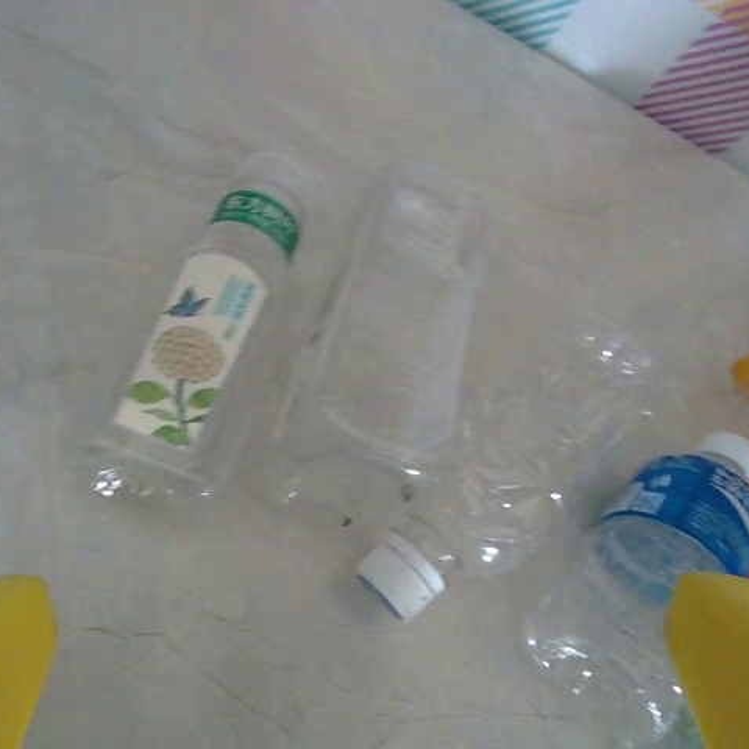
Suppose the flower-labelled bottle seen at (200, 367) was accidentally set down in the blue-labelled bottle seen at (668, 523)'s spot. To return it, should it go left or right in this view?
Left
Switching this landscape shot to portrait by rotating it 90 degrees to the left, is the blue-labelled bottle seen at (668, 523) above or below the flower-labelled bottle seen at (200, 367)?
Above
